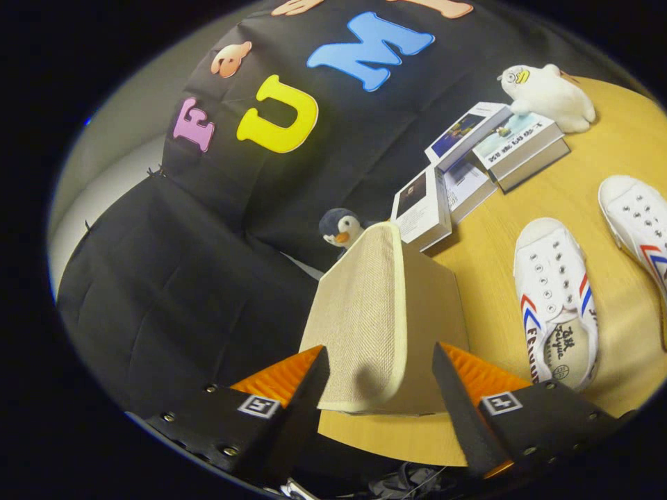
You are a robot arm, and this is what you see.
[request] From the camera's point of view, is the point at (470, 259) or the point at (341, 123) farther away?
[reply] The point at (341, 123) is farther.
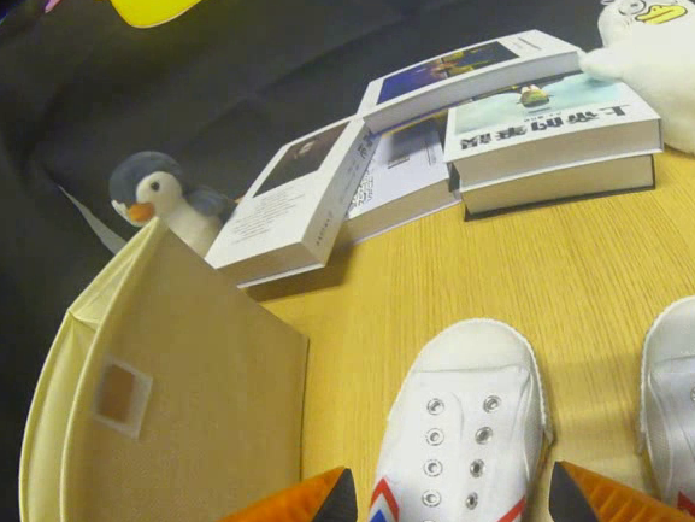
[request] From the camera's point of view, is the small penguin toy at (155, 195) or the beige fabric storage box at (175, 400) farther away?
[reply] The small penguin toy is farther.
